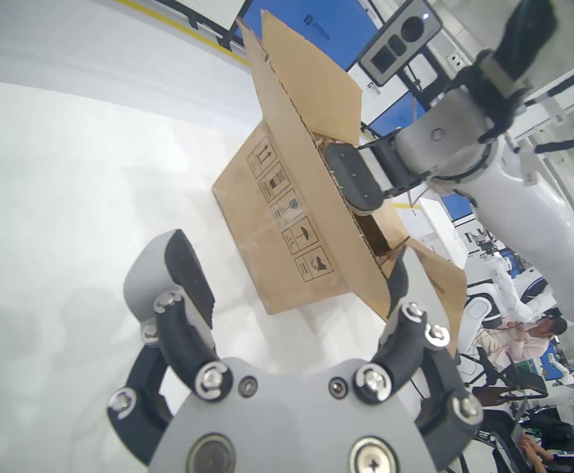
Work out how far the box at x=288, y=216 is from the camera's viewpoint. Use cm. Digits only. 27.6
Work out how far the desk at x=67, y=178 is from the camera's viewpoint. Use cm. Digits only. 23.5
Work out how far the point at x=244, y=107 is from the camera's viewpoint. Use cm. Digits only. 177.1
